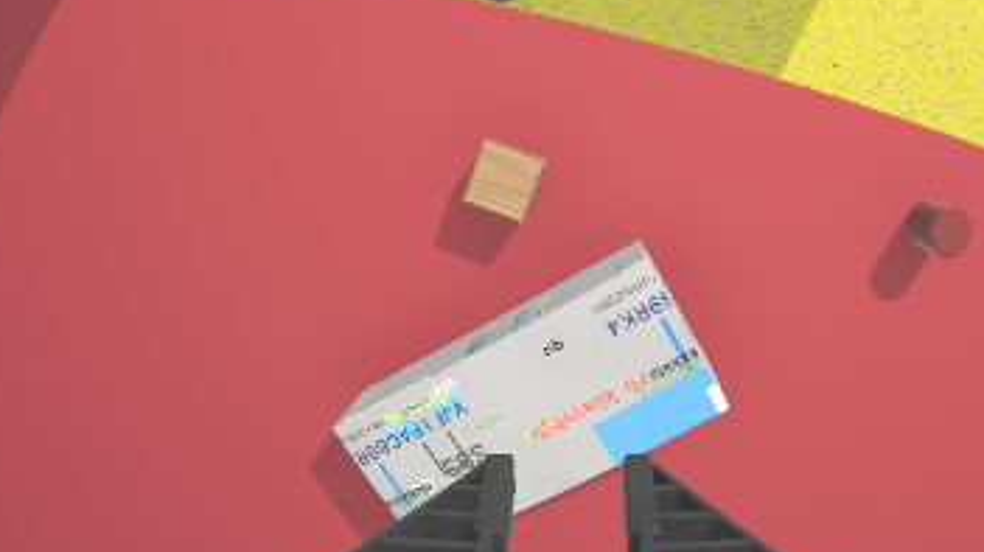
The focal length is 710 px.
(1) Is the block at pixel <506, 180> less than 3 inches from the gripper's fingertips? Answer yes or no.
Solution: No
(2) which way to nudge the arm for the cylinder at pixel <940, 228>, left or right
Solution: Right
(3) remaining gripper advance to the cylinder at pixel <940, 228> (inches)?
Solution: Around 5.2 inches
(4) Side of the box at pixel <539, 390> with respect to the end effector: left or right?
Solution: Left
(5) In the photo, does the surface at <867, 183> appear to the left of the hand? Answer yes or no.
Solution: No
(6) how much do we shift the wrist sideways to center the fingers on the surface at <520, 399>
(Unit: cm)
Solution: Left: 2.2 centimeters
